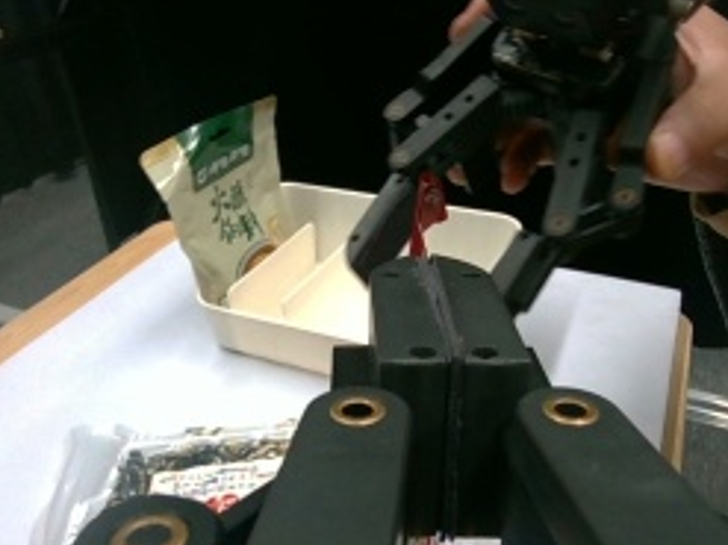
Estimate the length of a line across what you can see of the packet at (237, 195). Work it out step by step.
True size ≈ 12.2 cm
Opposite edges: (204, 121), (264, 255)
Size in pixels = √((264 − 204)² + (255 − 121)²) = 147 px
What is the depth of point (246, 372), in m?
0.506
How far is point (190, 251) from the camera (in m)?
0.477
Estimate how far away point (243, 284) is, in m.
0.503
